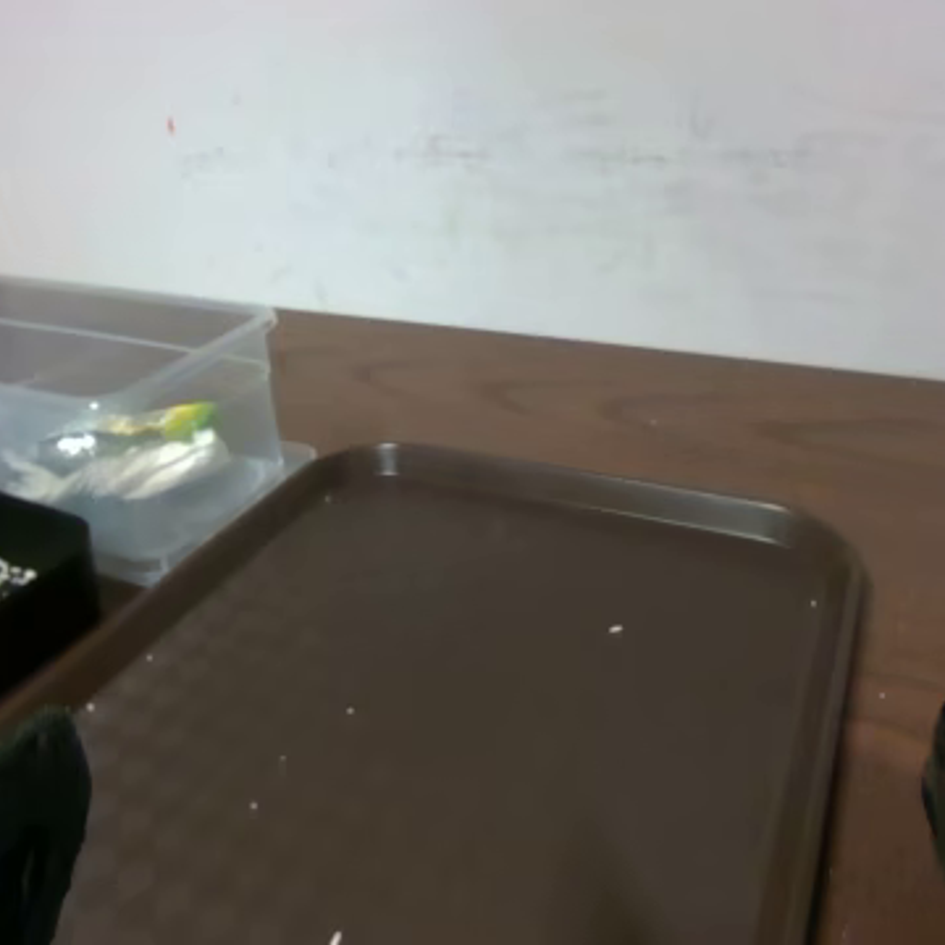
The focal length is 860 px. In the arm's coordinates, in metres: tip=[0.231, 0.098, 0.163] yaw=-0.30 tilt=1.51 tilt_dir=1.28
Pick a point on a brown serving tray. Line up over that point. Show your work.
Brown serving tray: pixel (463, 699)
Spot straight below the gripper: below the image
Error right in the image ≈ -0.029 m
Error up in the image ≈ 0.190 m
Image right, in the arm's axes = (cos(yaw), sin(yaw)) = (cos(-0.30), sin(-0.30)) = (0.955, -0.296)
Image up, in the arm's axes = (-sin(yaw), cos(yaw)) = (0.296, 0.955)
Move = error right · image right + error up · image up = -0.029 · (0.955, -0.296) + 0.190 · (0.296, 0.955) = (0.029, 0.190) m
Goal = tip + move = (0.231, 0.098) + (0.029, 0.190) = (0.260, 0.288) m
Distance to move = √(0.029² + 0.190²) = 0.192 m
Lined up to begin with (within 0.02 m)? 0.192 ≥ 0.02, so no
